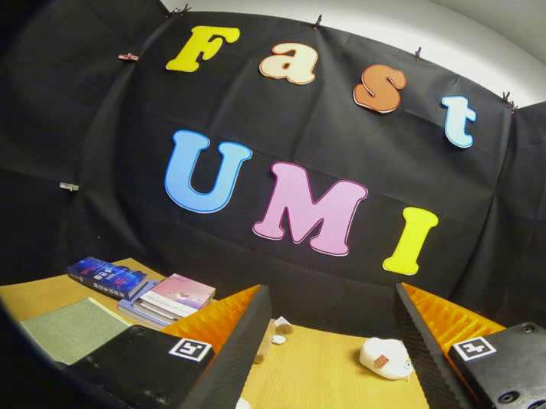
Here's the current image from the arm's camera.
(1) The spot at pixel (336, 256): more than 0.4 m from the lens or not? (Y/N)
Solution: Y
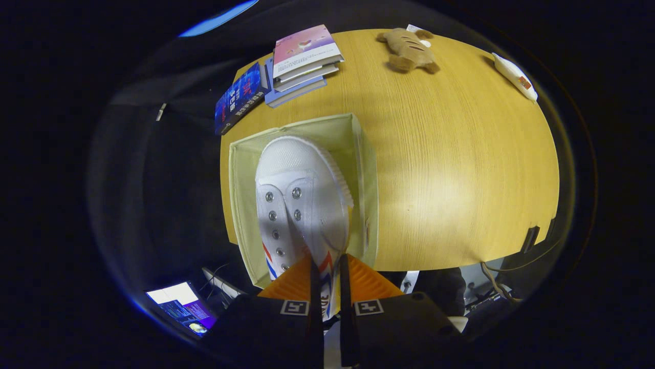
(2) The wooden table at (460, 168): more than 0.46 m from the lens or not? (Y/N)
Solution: N
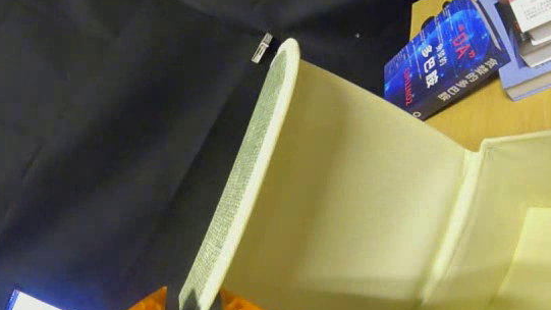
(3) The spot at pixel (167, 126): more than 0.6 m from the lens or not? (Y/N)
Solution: Y
